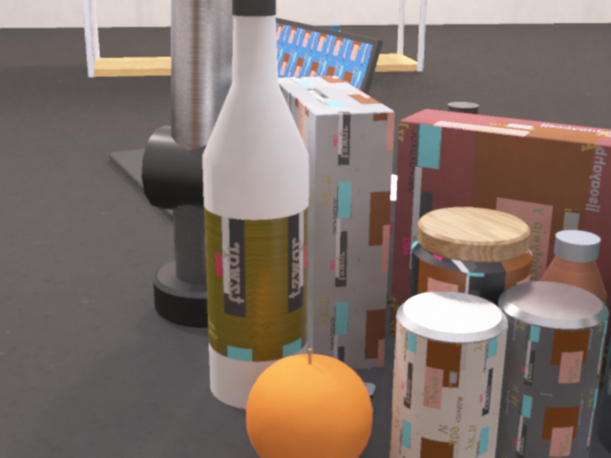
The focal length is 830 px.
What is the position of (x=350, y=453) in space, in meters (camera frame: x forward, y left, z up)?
(0.520, -0.028, -0.140)

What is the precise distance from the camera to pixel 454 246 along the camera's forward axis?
541 mm

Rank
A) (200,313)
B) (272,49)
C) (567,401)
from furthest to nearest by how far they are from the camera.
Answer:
(200,313) → (272,49) → (567,401)

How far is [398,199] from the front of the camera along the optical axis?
2.282ft

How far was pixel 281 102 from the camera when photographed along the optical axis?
1.890 ft

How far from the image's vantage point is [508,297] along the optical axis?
1.715ft

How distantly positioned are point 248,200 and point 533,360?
213 millimetres

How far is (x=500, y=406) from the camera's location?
530mm

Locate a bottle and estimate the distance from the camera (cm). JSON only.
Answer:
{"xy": [255, 217], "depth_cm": 57.4}

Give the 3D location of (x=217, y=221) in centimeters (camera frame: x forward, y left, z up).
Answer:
(58.6, 6.2, 0.5)

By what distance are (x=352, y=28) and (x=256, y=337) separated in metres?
2.769

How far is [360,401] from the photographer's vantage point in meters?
0.525

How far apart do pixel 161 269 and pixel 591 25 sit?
305.2cm

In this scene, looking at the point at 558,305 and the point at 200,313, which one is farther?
the point at 200,313

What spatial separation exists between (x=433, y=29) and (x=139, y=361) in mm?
2748

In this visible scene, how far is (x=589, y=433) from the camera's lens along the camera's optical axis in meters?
0.529

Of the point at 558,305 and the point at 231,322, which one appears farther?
the point at 231,322

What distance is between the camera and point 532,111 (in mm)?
1708
